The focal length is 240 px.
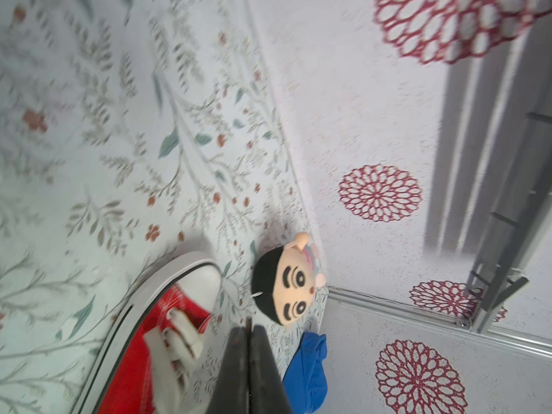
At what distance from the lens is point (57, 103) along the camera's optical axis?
155 mm

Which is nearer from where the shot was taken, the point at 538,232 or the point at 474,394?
the point at 538,232

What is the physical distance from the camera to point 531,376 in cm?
68.8

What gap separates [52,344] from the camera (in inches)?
6.33

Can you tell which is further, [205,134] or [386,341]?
[386,341]

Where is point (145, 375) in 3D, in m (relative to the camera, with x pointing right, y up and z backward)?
(-0.107, -0.129, -0.191)

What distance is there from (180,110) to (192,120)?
18 mm

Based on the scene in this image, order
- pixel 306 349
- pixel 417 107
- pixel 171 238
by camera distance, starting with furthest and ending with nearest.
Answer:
pixel 306 349 > pixel 417 107 > pixel 171 238

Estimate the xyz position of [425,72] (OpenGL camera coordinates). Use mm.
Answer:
(223, 192, -386)

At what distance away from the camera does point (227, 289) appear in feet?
1.097

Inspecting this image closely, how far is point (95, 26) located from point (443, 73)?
0.442 metres

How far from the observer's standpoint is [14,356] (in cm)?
14.3

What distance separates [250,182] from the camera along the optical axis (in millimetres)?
369

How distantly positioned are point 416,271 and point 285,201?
475 mm

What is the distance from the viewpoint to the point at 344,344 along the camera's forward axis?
84.9 centimetres

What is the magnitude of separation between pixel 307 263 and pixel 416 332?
625 mm

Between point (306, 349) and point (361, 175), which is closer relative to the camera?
point (361, 175)

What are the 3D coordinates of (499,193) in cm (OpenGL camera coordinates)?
(33.2, 2.0, -39.8)

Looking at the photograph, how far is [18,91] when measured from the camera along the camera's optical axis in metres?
0.137

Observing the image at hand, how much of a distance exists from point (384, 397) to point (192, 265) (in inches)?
30.53

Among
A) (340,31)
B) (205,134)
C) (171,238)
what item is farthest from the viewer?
(340,31)

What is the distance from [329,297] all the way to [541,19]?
0.835 meters

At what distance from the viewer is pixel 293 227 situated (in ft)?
1.712
